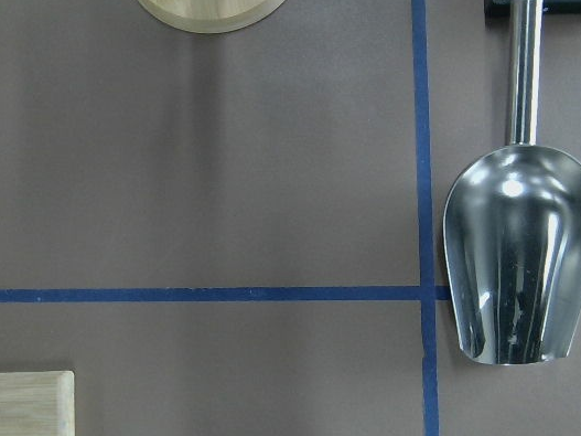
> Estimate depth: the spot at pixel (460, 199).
Roughly 33.1 cm from the viewpoint.
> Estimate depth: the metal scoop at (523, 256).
Roughly 33.0 cm from the viewpoint.
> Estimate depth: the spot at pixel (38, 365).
Roughly 37.6 cm from the viewpoint.
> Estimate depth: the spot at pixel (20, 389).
Roughly 35.9 cm from the viewpoint.
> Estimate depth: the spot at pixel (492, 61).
Roughly 38.2 cm from the viewpoint.
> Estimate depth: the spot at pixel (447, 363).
Roughly 35.7 cm from the viewpoint.
